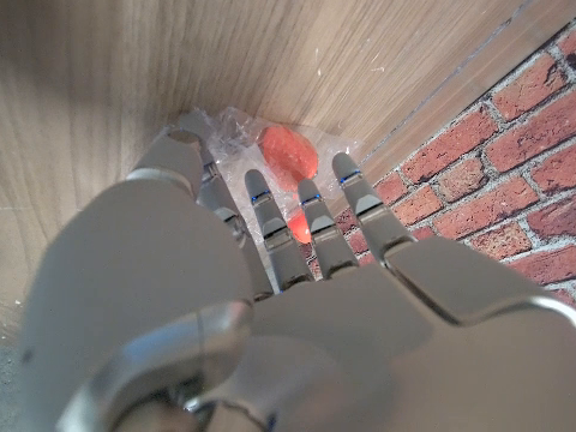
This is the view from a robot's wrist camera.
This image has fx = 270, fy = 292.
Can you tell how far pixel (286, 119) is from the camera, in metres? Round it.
about 0.20 metres
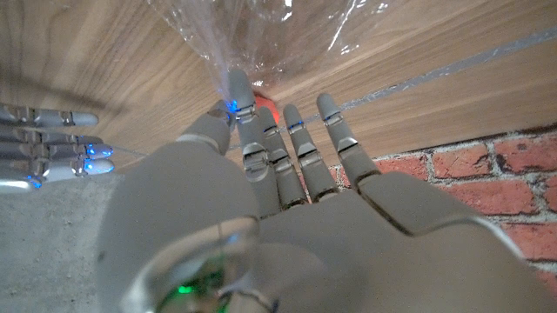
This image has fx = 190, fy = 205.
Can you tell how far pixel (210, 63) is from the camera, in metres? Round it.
about 0.20 metres
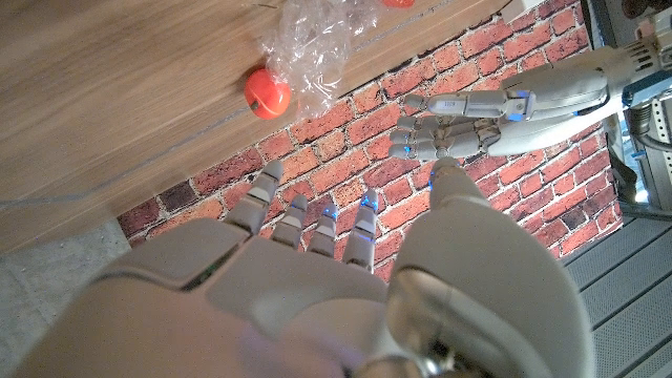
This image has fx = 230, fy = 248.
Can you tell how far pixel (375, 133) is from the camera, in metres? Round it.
about 0.70 metres
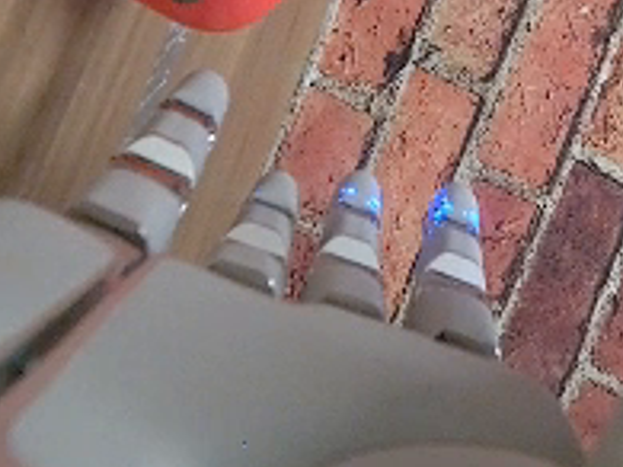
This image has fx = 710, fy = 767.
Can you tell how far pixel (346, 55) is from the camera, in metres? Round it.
about 0.52 metres
